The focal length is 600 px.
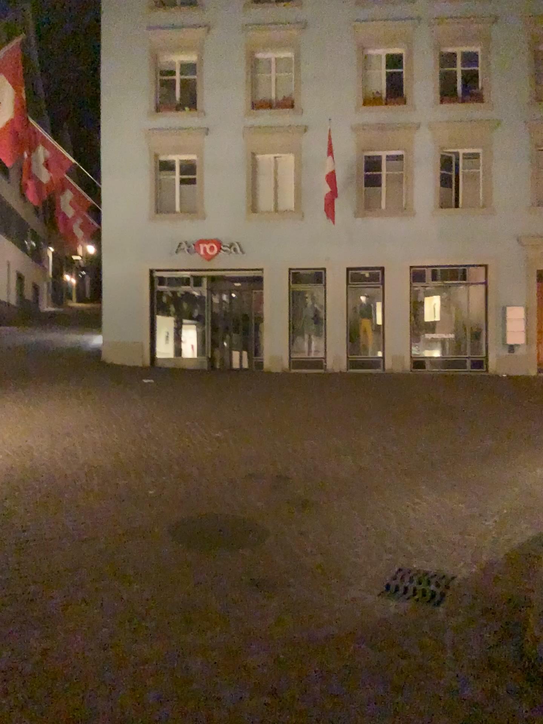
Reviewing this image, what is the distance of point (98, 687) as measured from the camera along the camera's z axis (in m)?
2.47

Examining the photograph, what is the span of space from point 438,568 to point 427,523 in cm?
74

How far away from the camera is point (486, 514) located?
459 cm

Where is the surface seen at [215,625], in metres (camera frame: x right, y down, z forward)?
(-0.27, 1.34, 2.98)

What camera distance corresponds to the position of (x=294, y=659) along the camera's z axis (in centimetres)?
271

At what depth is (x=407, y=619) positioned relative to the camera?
10.2ft

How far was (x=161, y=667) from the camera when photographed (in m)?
2.61

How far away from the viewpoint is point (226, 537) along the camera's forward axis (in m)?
4.15

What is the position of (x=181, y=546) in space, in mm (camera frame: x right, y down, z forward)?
(-589, 1265, 3969)

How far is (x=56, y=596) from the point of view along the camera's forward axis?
126 inches

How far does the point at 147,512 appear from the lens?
4590mm

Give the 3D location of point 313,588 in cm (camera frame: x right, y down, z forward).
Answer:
(25, 134, 344)

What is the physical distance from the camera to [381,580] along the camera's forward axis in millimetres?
3598

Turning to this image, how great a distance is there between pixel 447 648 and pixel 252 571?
4.06ft
